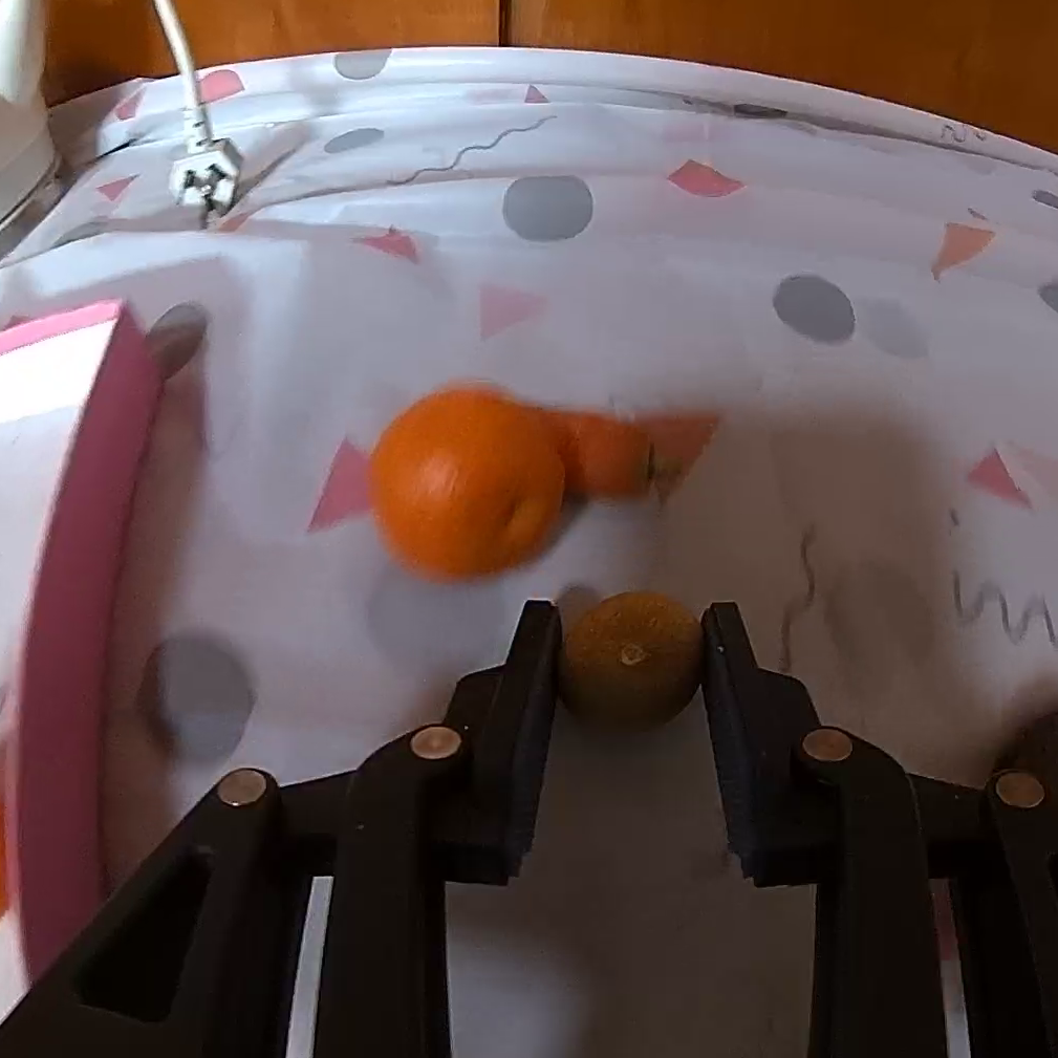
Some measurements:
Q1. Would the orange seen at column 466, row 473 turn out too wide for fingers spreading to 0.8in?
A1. Yes

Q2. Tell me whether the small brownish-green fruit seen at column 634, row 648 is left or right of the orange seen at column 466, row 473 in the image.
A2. Right

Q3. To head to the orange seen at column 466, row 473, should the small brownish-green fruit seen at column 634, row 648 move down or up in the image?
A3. Up

